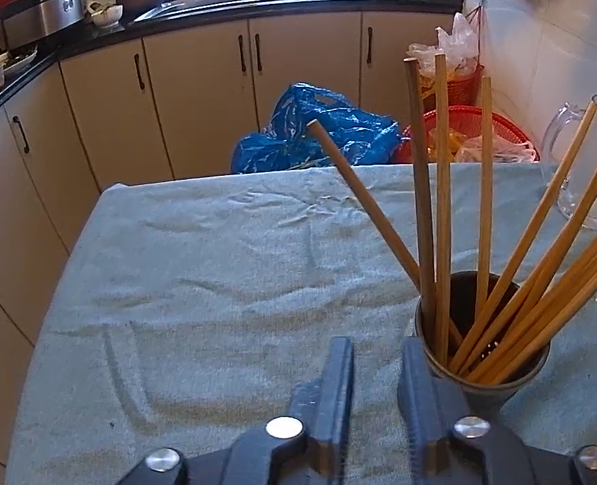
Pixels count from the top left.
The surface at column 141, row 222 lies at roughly 0.455 meters from the camera.
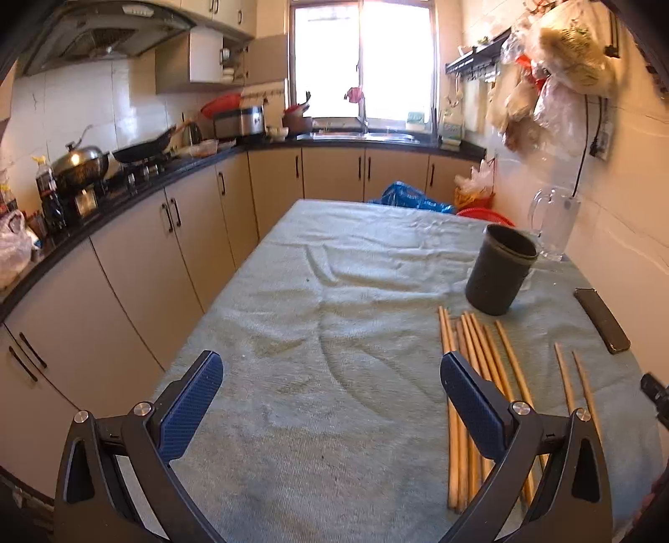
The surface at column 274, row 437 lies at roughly 0.181 meters from the camera.
